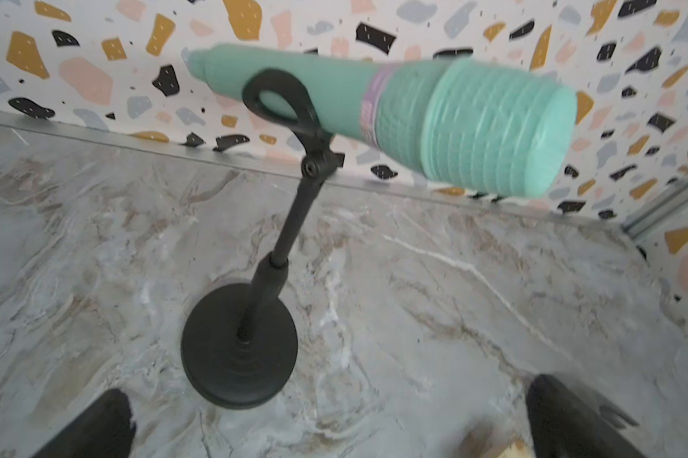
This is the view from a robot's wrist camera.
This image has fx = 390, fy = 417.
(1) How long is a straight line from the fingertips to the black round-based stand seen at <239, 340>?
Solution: Approximately 293 mm
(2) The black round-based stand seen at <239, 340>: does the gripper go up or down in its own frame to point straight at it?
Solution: Down
